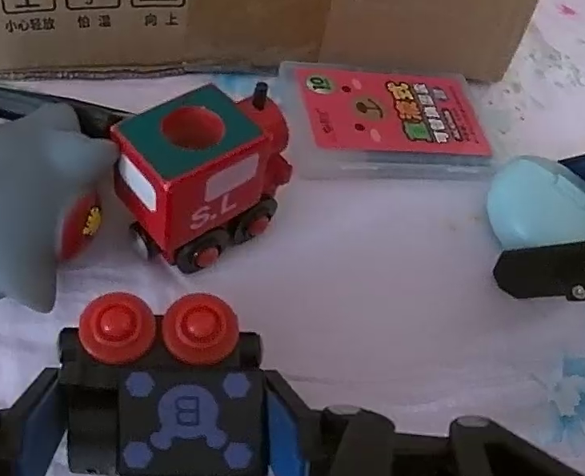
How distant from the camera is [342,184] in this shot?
0.713 ft

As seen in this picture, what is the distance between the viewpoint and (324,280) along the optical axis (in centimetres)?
19.2

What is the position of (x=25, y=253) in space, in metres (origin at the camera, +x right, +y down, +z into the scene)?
(-0.069, 0.004, 0.144)

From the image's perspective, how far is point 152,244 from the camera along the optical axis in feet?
0.569

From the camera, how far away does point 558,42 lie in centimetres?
31.7

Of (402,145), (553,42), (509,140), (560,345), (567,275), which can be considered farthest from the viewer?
(553,42)

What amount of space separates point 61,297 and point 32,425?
0.071 m

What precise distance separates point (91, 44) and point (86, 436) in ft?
0.494

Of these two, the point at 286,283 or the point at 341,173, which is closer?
the point at 286,283

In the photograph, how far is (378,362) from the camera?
0.180 metres

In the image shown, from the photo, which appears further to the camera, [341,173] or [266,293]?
[341,173]

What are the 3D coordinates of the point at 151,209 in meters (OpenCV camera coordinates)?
(-0.037, -0.008, 0.155)

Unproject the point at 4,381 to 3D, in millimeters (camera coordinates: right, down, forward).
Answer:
(-80, 41, 150)

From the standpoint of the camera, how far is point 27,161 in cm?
14.4

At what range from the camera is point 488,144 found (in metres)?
0.234

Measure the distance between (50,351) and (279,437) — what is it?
0.253ft

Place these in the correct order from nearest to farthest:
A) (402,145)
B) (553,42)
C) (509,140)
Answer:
(402,145)
(509,140)
(553,42)

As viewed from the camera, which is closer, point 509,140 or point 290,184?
point 290,184

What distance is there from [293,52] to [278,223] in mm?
77

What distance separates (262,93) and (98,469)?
110 mm

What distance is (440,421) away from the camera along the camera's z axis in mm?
173

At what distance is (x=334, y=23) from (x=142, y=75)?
8.0cm

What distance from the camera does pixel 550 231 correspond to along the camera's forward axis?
200 millimetres
